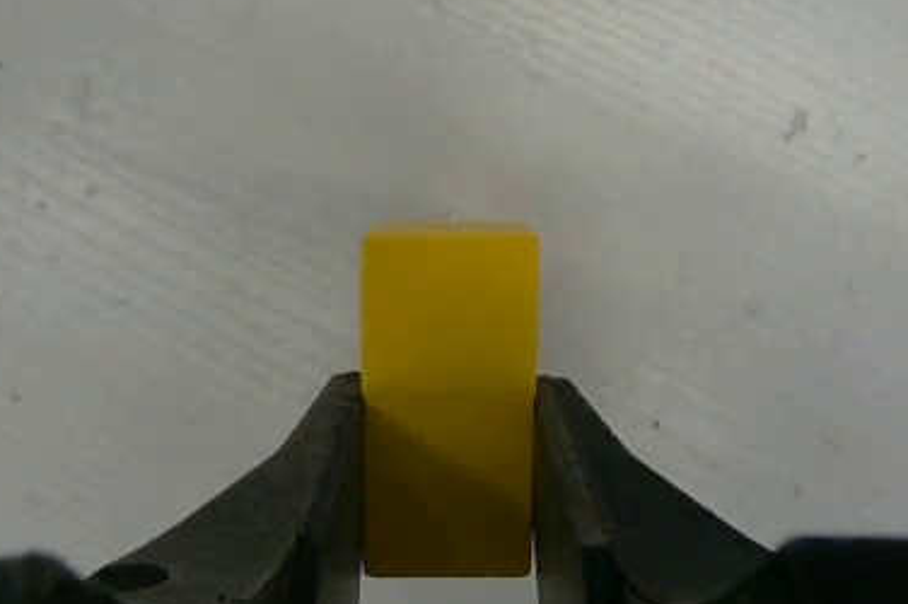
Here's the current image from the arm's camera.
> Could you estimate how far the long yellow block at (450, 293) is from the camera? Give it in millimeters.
130
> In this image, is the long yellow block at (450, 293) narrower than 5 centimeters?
yes
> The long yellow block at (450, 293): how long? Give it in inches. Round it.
2
